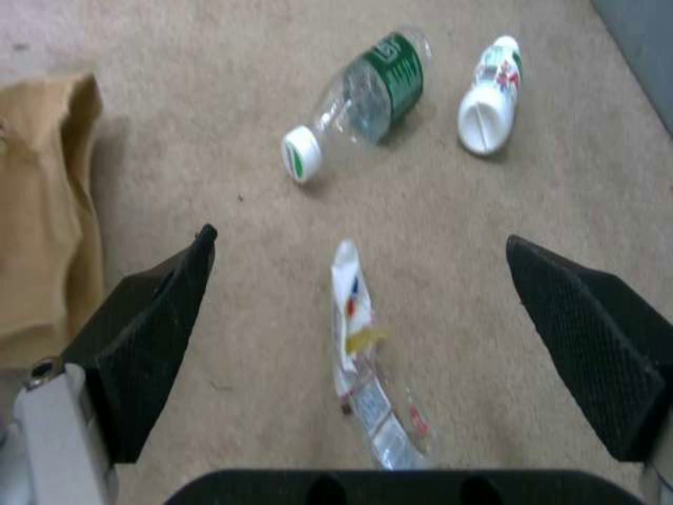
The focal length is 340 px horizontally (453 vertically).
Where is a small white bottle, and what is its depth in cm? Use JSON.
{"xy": [487, 111], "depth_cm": 29.2}
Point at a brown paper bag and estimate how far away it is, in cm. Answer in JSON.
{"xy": [50, 237], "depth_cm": 20.4}
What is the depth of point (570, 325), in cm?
8.9
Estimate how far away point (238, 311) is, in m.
0.219
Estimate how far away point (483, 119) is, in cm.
29.7
